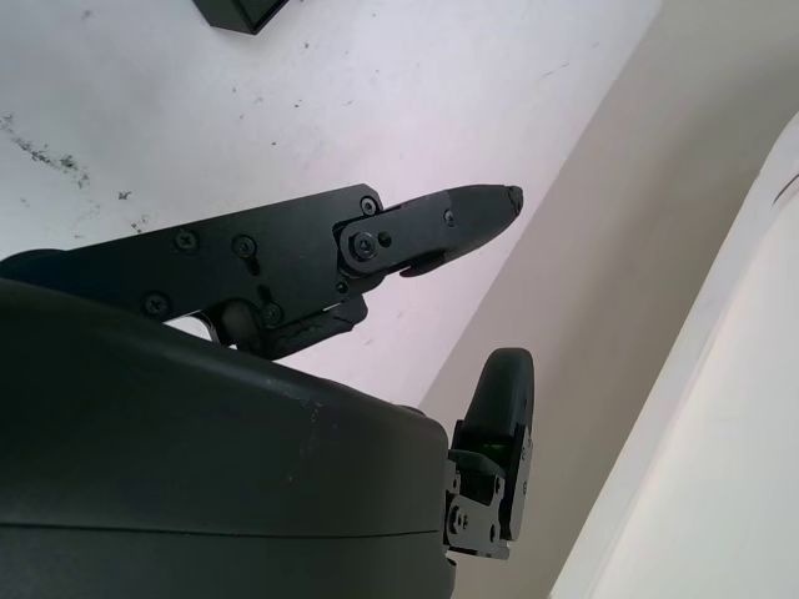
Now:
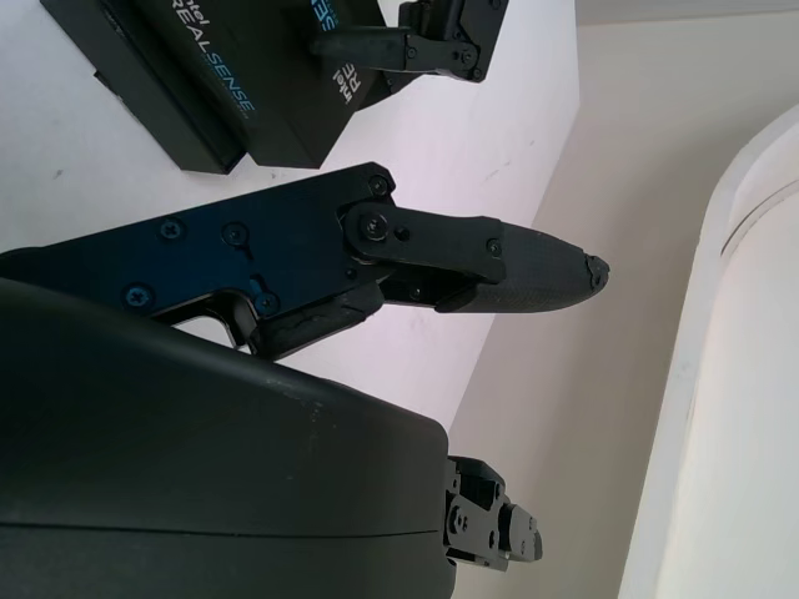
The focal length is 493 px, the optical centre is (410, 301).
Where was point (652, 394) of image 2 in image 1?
[669, 330]
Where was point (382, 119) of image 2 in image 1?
out of view
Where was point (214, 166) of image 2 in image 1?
[241, 24]
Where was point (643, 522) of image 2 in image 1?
[631, 444]
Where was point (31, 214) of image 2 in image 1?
[57, 53]
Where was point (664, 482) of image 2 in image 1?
[661, 412]
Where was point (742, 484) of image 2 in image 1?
[738, 427]
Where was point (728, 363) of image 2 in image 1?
[756, 310]
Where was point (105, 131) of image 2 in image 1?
out of view
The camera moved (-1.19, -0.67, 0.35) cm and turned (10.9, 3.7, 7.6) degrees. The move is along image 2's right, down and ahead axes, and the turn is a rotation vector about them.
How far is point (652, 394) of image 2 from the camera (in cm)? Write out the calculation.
Match in image 1: (669, 330)
Lens distortion: small
With the camera's turn undone = (669, 330) rotated by (-10.9, -3.7, -7.6) degrees = (643, 391)
Shift in x = 643 - 652 = -9 px, too small to triangulate
Depth by eye ~ 79.9 cm
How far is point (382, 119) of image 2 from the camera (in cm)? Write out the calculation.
Match in image 1: out of view, so can't triangulate
Depth by eye ~ 40.3 cm
